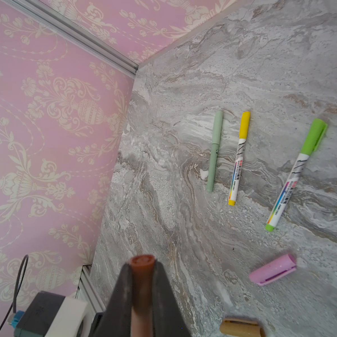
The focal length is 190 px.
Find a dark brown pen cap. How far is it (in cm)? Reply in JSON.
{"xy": [142, 274], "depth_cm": 8.4}
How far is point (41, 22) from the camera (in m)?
0.573
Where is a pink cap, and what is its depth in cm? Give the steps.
Pixel: (274, 269)
Opposite edges: (252, 282), (295, 258)
Apparent size = √((295 − 252)² + (282 − 258)²) = 49 px
True size ≈ 5.7 cm
Depth = focal length × true size / apparent size = 190 × 5.7 / 49 = 22.1 cm
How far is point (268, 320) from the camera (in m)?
0.235
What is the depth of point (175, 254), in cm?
37.2
